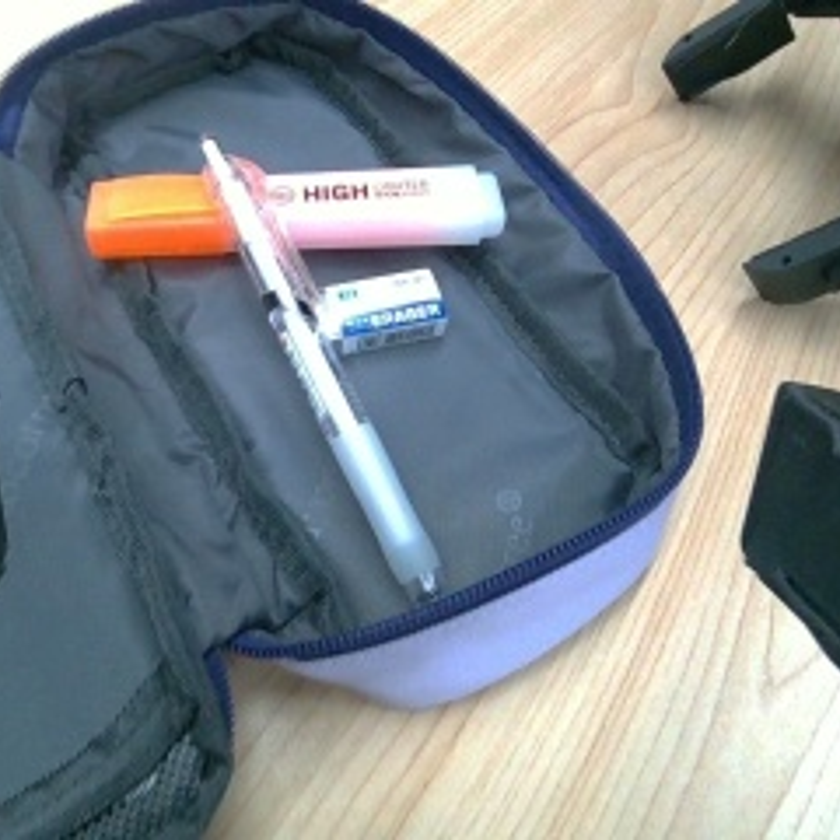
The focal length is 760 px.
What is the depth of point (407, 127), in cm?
25.0
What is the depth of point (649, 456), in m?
0.194
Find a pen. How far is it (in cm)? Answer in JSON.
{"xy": [330, 393], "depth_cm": 18.9}
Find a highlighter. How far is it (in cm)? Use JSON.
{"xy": [320, 211], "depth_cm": 21.6}
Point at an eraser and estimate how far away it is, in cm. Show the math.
Location: (383, 313)
Edges: (372, 276), (387, 345)
Size in the image = √((387 − 372)² + (345 − 276)²) = 71 px
Physical size ≈ 2.0 cm
Depth = focal length × physical size ÷ size in the image = 760 × 2.0 ÷ 71 = 21.4 cm
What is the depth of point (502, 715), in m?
0.180
